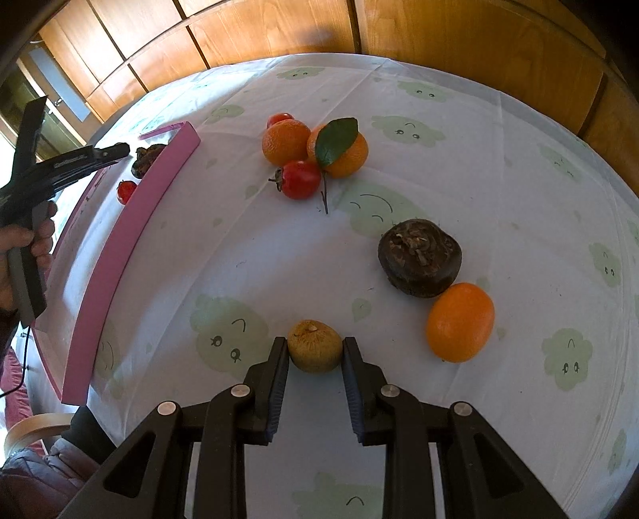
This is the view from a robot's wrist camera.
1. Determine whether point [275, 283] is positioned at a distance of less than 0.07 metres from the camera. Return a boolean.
False
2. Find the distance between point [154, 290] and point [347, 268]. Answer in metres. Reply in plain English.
Measured in 3D, the distance from point [154, 290] to point [347, 268] is 0.141 metres.
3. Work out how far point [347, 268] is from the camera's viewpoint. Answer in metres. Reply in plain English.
Measured from the camera, point [347, 268] is 0.141 metres away.
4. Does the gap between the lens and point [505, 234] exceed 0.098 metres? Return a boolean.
True
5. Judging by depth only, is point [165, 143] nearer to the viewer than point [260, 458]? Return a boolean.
False
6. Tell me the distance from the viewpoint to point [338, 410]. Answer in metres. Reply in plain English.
From where the picture was taken, point [338, 410] is about 0.113 metres away.
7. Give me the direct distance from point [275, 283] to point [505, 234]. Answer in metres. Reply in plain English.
The Euclidean distance from point [275, 283] to point [505, 234] measures 0.159 metres.
